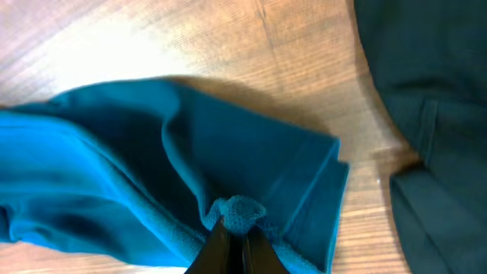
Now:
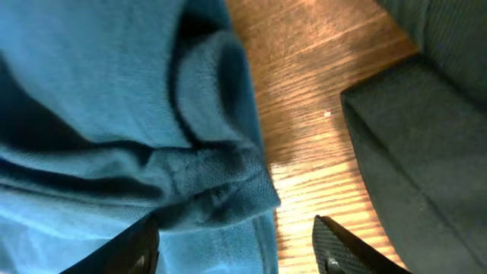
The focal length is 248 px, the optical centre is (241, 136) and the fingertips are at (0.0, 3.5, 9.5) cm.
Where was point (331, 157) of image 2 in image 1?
[376, 203]
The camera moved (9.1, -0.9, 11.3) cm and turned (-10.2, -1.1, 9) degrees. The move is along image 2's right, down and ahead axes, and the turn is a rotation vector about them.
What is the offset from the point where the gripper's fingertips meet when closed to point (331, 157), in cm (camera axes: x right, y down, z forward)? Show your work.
Same point in image 1: (376, 203)
Lens distortion: small
Without the rotation = (376, 203) rotated by (10.2, 1.1, -9) degrees = (384, 136)
Parallax in x = 384 − 331 = 53 px
Pixels from centre = 384 − 241 = 143 px
Depth = (focal length × move right − pixels from centre × move ahead) / parallax = (248 × 9.1 − 143 × 11.3) / 53 = (2256.8 − 1615.9) / 53 = 640.9 / 53 = 12.1 cm
Right of the camera = (x − centre x) × depth / focal length = (331 − 241) × 12.1 / 248 = 4.4 cm
Down from the camera = (y − centre y) × depth / focal length = (157 − 136) × 12.1 / 248 = 1.0 cm
From the fingertips = (right, down, depth) − fingertips = (4.4, 1.0, 12.1) − (0.0, 3.5, 9.5) = (4.4, -2.5, 2.6) cm
Would closing now pinch that exact spot? no
